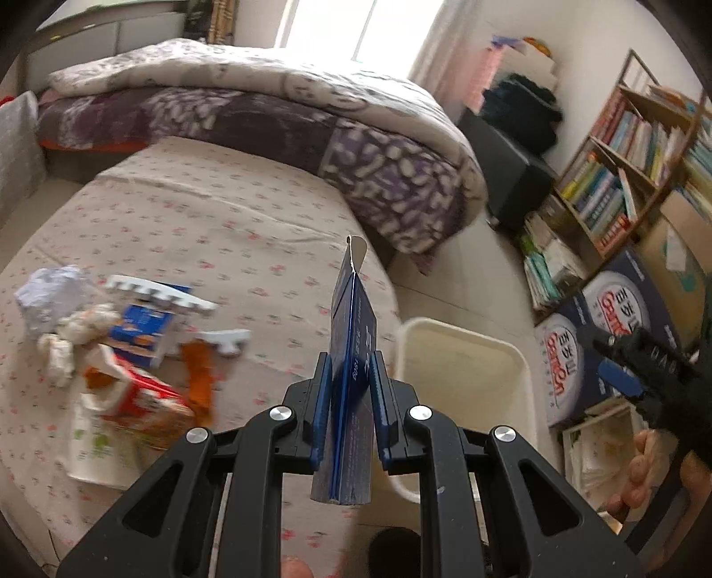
[request] If you stretched a string from the point at <224, 363> straight to the point at <256, 258>, how long would it be? Round it.
[reply] 14 cm
[request] Find the real distance, not the image one, between the point at <480, 153> and the point at <310, 114>. Round it.
[reply] 136 cm
[request] How much depth separates the point at <166, 444> from the point at <310, 114>? Round it.
[reply] 29 cm
[request] I'd like the distance from the camera to the point at <480, 153>. Round it.
[reply] 138 cm
[request] Report the depth value at the point at <490, 199>. Round it.
[reply] 119 cm
[request] Depth order question: does the point at <256, 258> come after the point at <224, 363> going away from the camera? Yes or no?
[reply] yes
